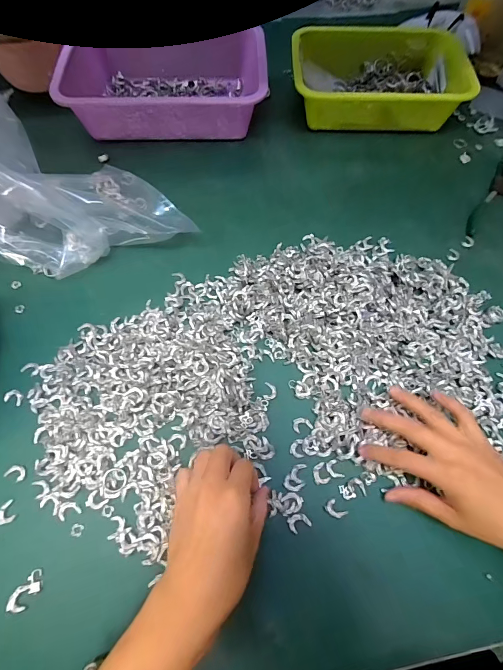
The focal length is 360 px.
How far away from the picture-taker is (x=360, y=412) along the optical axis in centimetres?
35.8

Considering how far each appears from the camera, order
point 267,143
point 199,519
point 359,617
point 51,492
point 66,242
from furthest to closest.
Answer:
point 267,143
point 66,242
point 51,492
point 359,617
point 199,519

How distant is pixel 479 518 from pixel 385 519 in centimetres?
7.4

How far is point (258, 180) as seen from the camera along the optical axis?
0.529 m

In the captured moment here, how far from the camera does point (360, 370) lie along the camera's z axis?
0.386 m

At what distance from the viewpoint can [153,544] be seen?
308 mm

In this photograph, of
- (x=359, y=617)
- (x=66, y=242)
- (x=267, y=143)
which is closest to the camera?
(x=359, y=617)

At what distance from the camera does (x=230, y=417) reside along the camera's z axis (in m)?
0.357

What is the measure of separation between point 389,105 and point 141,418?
54.8 cm

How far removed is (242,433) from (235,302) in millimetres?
145

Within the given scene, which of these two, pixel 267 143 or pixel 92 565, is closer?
pixel 92 565

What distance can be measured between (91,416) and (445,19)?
2.707 feet

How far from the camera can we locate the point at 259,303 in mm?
403

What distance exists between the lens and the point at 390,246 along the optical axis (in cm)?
47.1

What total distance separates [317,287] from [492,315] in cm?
20.6

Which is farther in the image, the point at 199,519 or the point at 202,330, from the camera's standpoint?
the point at 202,330

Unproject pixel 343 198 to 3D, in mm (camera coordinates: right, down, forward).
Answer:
(131, -194, 512)

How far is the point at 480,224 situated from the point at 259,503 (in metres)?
0.457

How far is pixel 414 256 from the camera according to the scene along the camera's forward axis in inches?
18.33

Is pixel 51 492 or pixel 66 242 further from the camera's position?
pixel 66 242

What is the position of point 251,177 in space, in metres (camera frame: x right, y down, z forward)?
(0.000, -0.234, 0.533)

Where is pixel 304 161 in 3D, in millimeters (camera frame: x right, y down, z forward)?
(80, -262, 540)

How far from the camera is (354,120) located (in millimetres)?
545
